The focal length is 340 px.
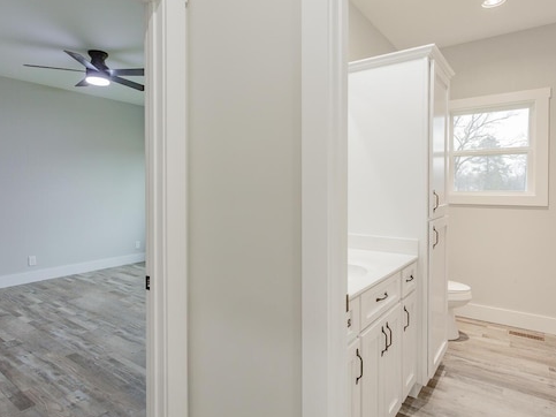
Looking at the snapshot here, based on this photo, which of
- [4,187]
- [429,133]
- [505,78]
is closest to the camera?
[429,133]

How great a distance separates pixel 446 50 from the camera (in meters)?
3.55

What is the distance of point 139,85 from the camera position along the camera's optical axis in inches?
143

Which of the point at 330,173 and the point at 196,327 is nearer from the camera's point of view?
the point at 330,173

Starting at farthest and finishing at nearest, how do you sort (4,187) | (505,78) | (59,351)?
(4,187) → (505,78) → (59,351)

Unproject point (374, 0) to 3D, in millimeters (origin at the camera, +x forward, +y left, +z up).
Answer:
(2592, -749, 1617)

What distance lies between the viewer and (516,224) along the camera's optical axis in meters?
3.29

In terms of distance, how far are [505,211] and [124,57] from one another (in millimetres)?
4322

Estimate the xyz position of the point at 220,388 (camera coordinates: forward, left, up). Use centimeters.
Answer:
(130, 22, -68)

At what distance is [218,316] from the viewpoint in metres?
1.29

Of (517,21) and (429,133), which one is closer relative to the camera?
(429,133)

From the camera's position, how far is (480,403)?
2178mm

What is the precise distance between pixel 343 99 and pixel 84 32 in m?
3.11

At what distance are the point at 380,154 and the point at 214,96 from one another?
1411 millimetres

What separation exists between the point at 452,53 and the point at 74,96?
517 centimetres

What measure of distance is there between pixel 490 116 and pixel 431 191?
1874mm

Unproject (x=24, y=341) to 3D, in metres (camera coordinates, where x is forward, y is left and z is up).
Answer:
(2.90, 2.19, -1.15)

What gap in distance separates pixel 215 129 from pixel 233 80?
191 mm

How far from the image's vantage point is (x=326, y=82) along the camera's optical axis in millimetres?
967

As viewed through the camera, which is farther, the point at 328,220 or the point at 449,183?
the point at 449,183

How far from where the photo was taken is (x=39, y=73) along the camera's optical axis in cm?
414

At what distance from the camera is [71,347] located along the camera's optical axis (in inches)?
111

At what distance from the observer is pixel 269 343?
1.15 metres
